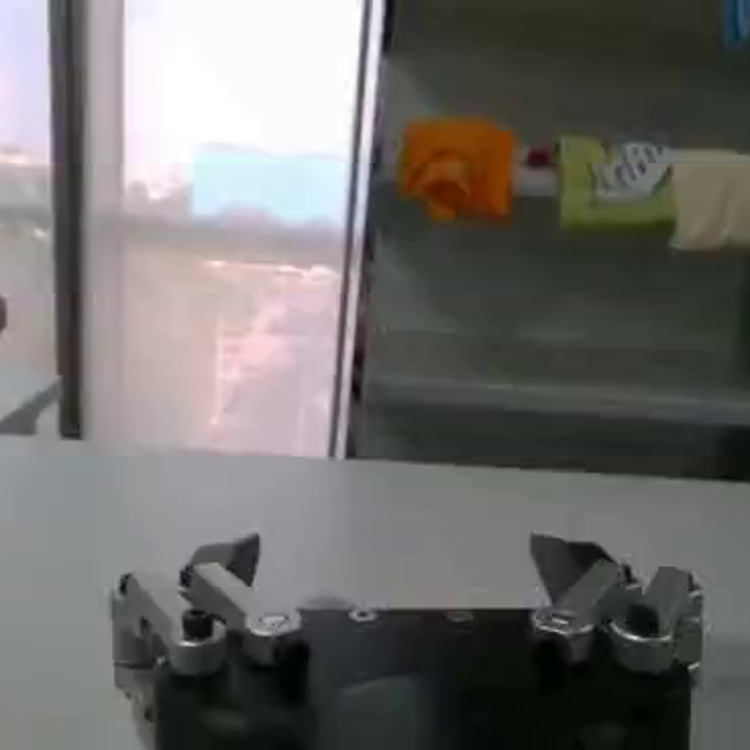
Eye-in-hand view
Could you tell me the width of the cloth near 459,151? 17.3 centimeters
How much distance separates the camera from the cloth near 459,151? 104.0 centimeters
